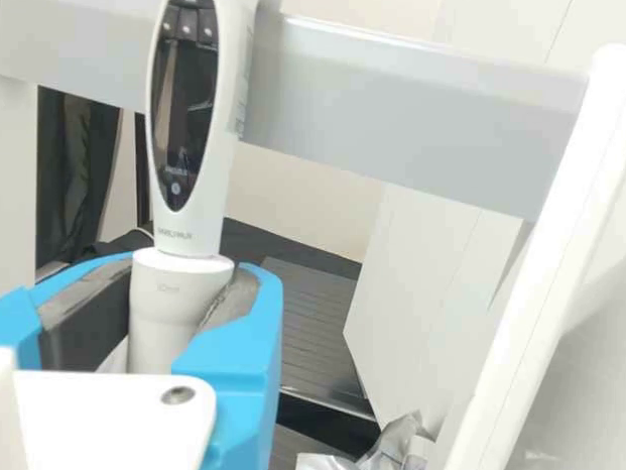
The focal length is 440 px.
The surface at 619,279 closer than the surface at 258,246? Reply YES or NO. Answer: YES
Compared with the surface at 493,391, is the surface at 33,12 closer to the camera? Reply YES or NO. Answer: NO
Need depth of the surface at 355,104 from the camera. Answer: Roughly 166 millimetres
